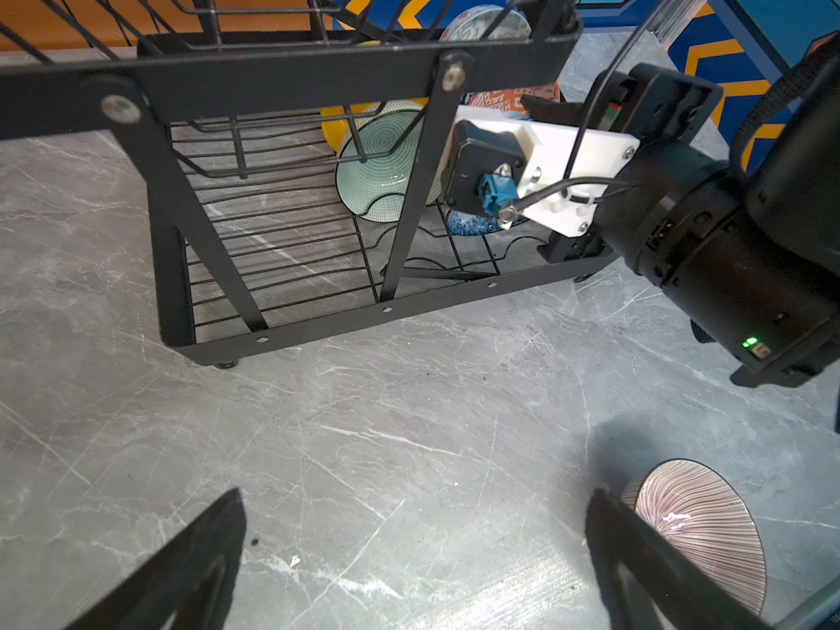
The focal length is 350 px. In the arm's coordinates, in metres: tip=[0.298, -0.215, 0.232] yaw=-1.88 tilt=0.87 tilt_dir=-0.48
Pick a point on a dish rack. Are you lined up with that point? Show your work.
Dish rack: pixel (363, 321)
Going straight down, the gripper lands at: (361, 480)
Offset right in the picture: about -0.007 m
Offset up in the picture: about 0.114 m
Picture right, in the arm's axes = (cos(yaw), sin(yaw)) = (cos(-1.88), sin(-1.88)) = (-0.304, -0.953)
Picture up, in the arm's axes = (-sin(yaw), cos(yaw)) = (0.953, -0.304)
Move = offset right * picture right + offset up * picture up = -0.007 * (-0.304, -0.953) + 0.114 * (0.953, -0.304) = (0.111, -0.028) m
New position = tip + move = (0.298, -0.215) + (0.111, -0.028) = (0.409, -0.243) m
Distance to move = sqrt(0.111^2 + (-0.028)^2) = 0.114 m
Lined up (within 0.02 m)? 0.114 >= 0.02, so no
